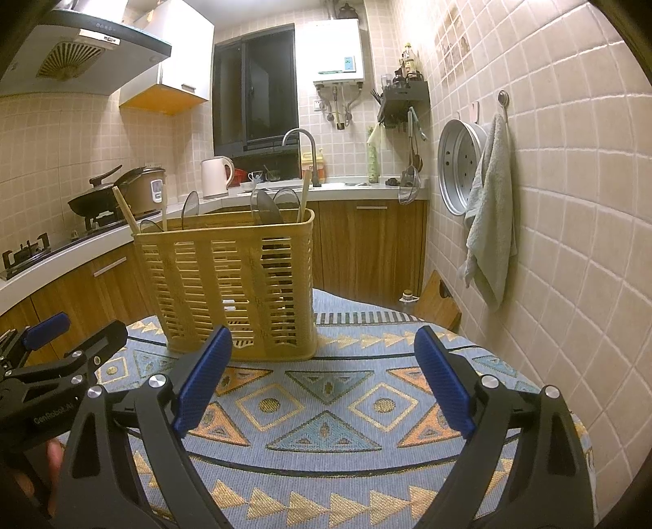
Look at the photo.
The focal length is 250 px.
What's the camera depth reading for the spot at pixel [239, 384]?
218mm.
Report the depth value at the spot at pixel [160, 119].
1233mm.
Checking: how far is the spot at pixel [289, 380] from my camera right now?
227mm.
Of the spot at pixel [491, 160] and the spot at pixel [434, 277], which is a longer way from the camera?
The spot at pixel [434, 277].
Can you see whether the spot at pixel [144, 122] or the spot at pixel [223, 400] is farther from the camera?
The spot at pixel [144, 122].
